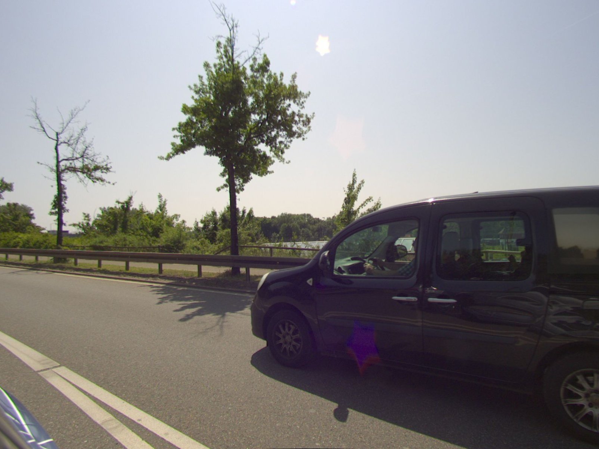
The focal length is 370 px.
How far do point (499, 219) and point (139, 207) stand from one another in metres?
25.6

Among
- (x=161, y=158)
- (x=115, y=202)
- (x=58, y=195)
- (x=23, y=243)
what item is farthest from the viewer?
(x=23, y=243)

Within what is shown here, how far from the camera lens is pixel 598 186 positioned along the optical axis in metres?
2.71

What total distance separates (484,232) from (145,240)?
68.3 ft

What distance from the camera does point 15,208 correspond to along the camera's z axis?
41157 mm

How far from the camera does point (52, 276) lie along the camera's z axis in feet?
46.5

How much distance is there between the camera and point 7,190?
26.9 meters

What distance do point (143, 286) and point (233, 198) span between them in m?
3.54

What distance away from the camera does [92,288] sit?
34.1ft

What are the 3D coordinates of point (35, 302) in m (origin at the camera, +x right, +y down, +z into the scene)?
(-5.77, 1.65, 8.37)

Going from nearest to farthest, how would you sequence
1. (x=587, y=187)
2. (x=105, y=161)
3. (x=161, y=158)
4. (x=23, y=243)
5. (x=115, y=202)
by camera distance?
(x=587, y=187) → (x=161, y=158) → (x=105, y=161) → (x=115, y=202) → (x=23, y=243)

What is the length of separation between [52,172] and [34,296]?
36.7 ft

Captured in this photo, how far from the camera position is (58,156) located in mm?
19123

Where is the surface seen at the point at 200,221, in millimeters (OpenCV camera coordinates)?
(-6004, -198, 22828)

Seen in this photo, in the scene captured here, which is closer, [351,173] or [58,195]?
[351,173]

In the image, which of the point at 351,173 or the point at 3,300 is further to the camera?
the point at 351,173

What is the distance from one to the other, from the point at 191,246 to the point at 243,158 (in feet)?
27.5

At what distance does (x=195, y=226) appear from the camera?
22999 millimetres

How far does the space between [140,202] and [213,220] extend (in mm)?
6060

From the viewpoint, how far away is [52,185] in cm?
1870

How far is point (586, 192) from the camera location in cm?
257

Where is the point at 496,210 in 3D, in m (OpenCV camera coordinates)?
(1.56, -0.11, 2.91)

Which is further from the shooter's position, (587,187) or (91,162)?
(91,162)
